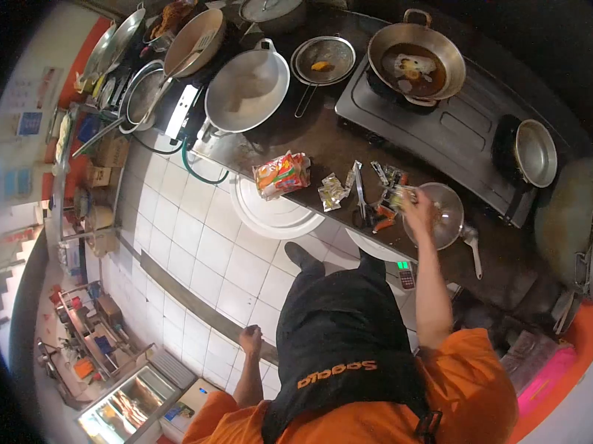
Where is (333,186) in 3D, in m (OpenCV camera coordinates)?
(0.114, -0.110, 0.687)

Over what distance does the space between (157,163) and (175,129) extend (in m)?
1.252

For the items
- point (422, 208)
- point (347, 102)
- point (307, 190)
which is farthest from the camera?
point (307, 190)

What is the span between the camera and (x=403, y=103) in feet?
1.630

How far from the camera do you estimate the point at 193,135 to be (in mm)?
831

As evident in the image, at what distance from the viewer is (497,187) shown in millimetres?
467

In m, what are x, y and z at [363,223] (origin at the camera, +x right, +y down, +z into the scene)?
(0.207, 0.006, 0.688)

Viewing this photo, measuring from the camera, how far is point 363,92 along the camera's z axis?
0.524 meters

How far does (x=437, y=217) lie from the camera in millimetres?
605

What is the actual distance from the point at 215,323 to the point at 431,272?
1851mm

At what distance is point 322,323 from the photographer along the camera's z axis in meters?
0.485

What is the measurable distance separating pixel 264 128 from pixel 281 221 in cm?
40.6

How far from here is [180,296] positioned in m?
1.849

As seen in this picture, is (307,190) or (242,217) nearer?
(307,190)

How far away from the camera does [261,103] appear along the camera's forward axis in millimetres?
722

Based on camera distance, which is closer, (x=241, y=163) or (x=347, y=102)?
(x=347, y=102)

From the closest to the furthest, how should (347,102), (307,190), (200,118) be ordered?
1. (347,102)
2. (307,190)
3. (200,118)

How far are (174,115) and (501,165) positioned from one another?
118.7cm

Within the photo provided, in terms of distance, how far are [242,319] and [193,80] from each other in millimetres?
1625

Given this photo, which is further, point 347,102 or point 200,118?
point 200,118

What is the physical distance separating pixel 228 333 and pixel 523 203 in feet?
6.825

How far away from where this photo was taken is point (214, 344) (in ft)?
5.909

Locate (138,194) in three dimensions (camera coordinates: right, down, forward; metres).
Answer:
(-1.595, -0.269, 1.856)
